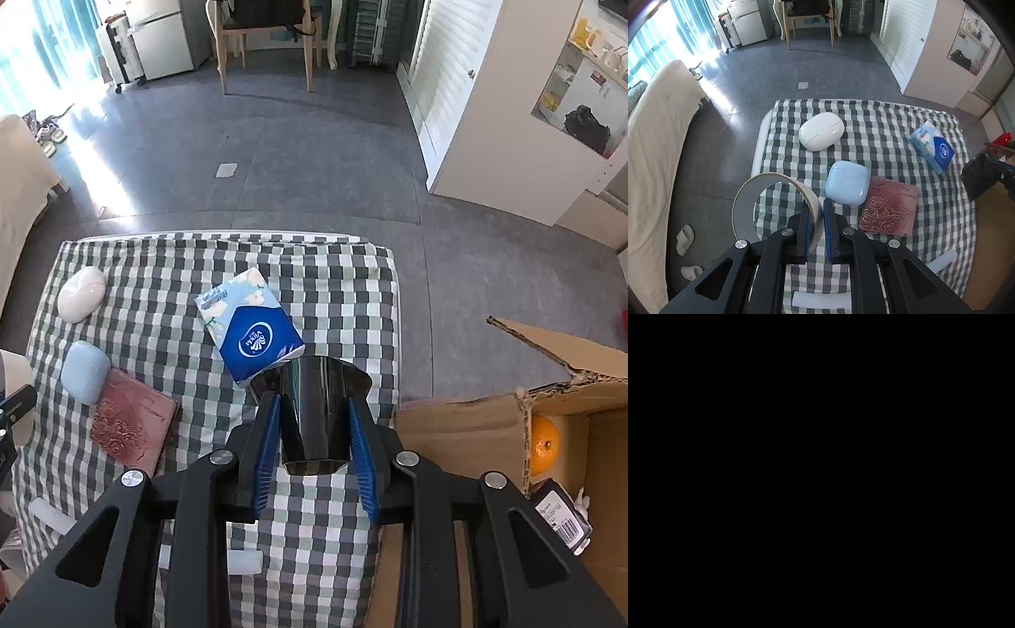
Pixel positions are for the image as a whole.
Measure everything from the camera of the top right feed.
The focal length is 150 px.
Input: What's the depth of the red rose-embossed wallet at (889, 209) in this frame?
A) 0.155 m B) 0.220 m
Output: A)
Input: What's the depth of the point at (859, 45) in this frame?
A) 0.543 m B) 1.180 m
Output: B)
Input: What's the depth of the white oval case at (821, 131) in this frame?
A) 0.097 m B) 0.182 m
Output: B)
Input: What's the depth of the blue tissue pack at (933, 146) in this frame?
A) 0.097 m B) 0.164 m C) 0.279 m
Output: B)
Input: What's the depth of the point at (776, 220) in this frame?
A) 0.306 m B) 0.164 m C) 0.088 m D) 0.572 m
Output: B)
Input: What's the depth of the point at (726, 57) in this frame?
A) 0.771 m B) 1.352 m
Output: B)
